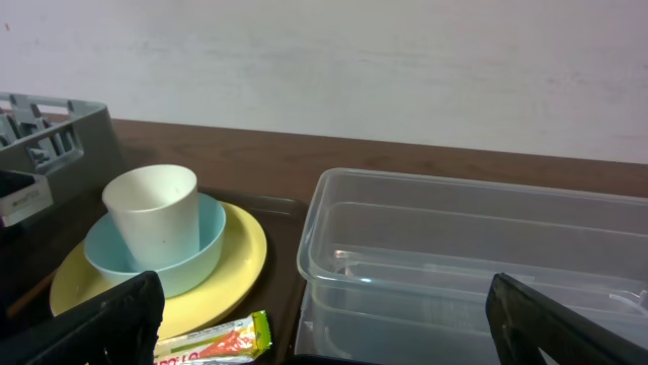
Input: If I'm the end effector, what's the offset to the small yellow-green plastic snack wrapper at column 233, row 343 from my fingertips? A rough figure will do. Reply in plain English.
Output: In the end effector's own frame, reaching the small yellow-green plastic snack wrapper at column 233, row 343 takes a move of 0.06 metres left, 0.14 metres down and 0.10 metres forward.
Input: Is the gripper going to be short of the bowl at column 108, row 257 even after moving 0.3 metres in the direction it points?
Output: no
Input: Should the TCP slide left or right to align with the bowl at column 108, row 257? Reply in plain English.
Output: Measured against the claw, the bowl at column 108, row 257 lies left.
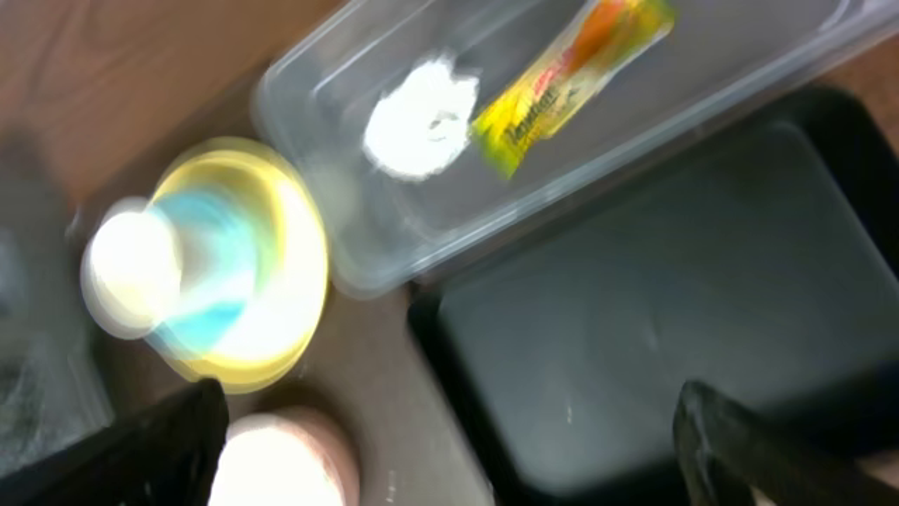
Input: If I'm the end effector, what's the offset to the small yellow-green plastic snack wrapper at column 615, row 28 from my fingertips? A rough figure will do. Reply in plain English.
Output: In the end effector's own frame, reaching the small yellow-green plastic snack wrapper at column 615, row 28 takes a move of 0.10 metres right, 0.08 metres up and 0.22 metres forward.
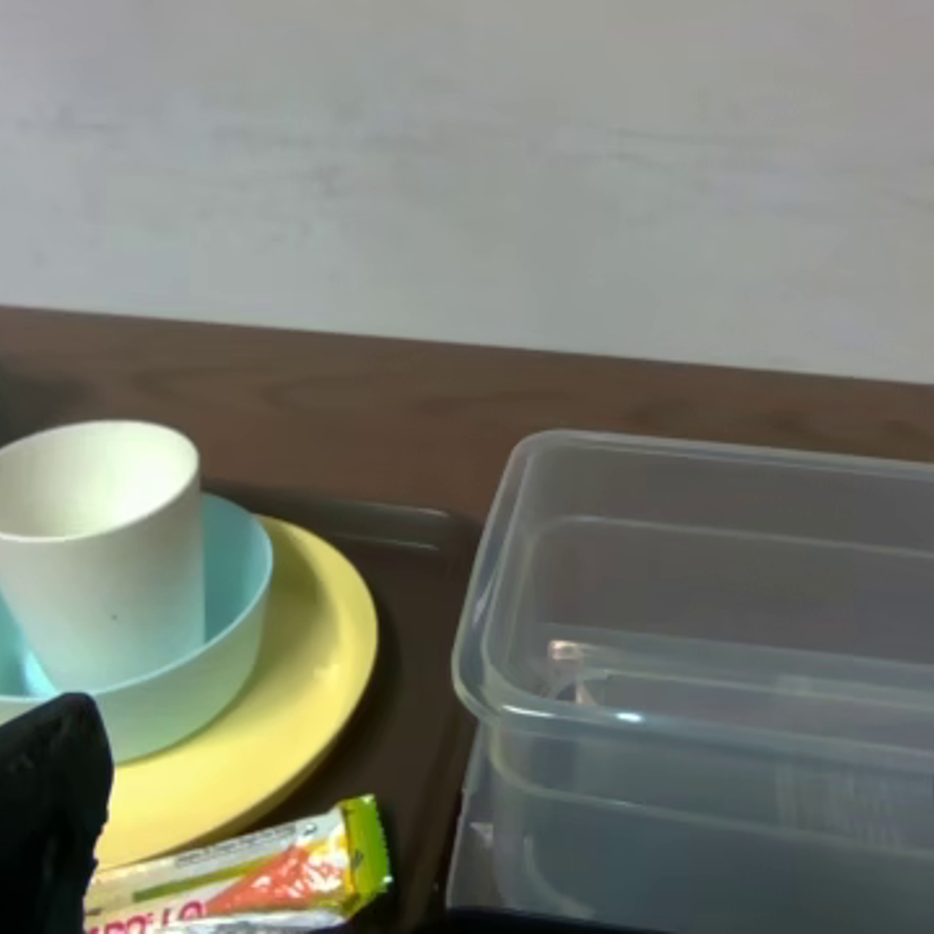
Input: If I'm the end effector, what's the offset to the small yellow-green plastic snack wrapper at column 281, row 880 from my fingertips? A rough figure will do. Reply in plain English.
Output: In the end effector's own frame, reaching the small yellow-green plastic snack wrapper at column 281, row 880 takes a move of 0.07 metres left, 0.14 metres down and 0.10 metres forward.
